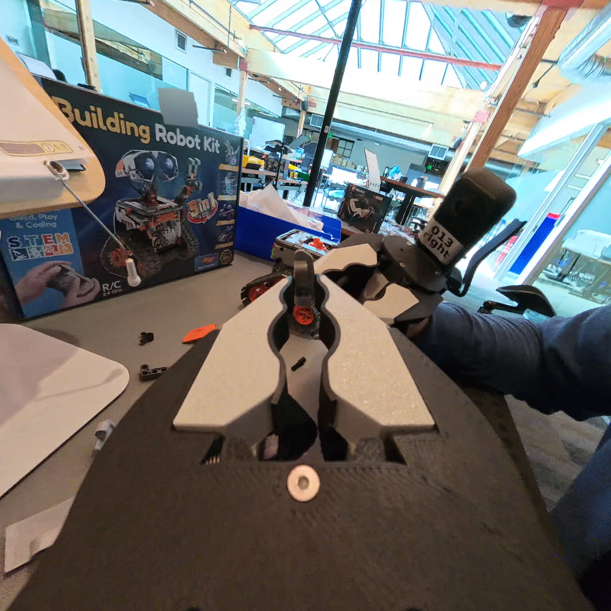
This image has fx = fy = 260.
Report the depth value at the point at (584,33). About 245.5 cm
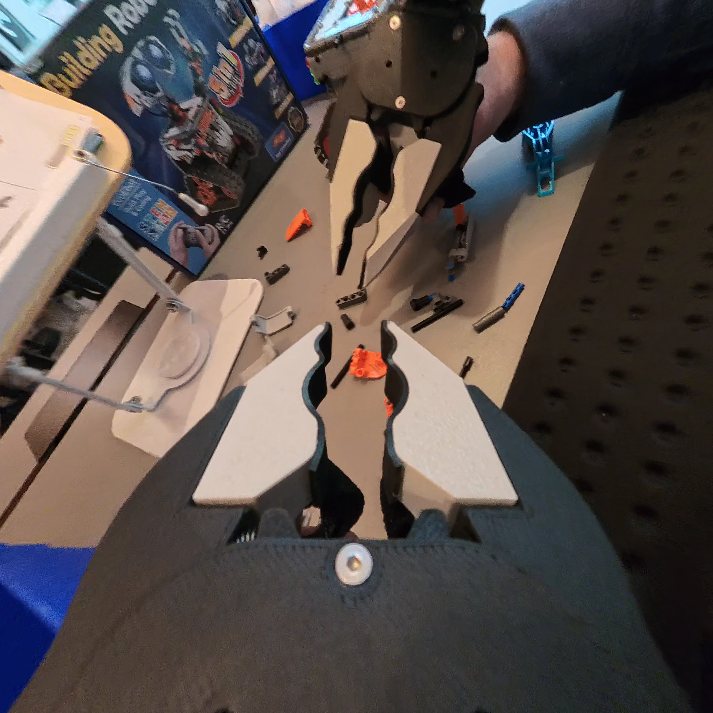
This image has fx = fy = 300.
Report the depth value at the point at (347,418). About 24.8 cm
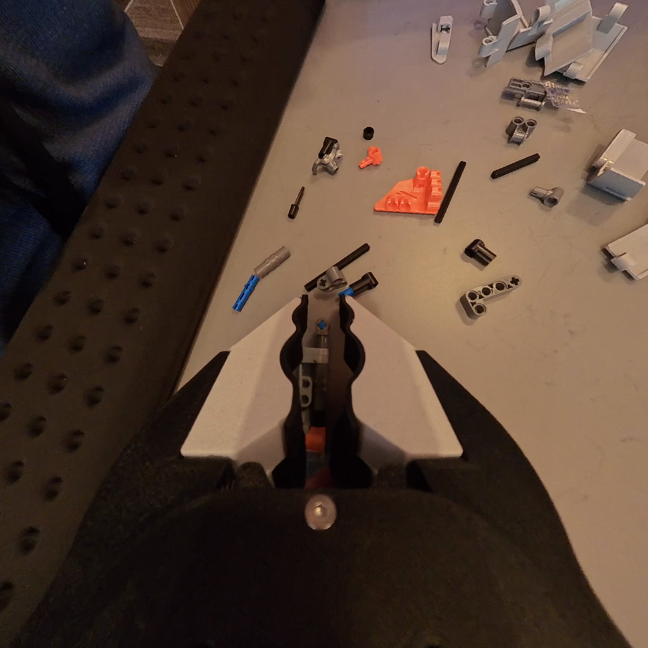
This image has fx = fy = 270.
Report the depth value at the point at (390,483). About 5.7 cm
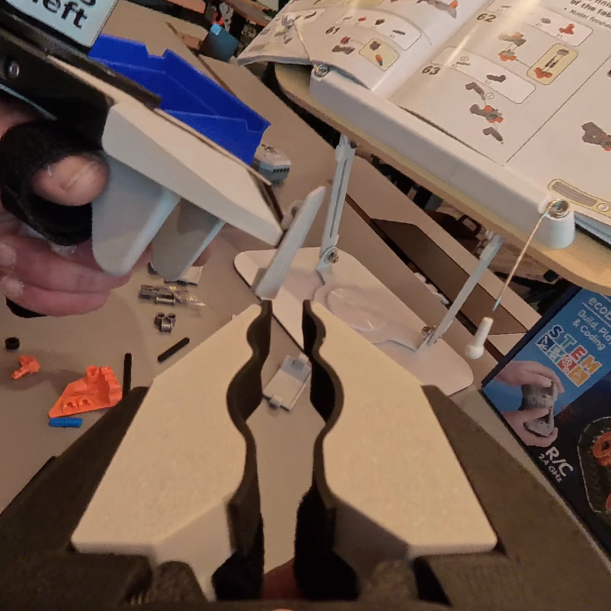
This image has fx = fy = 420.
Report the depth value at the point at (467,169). About 27.1 cm
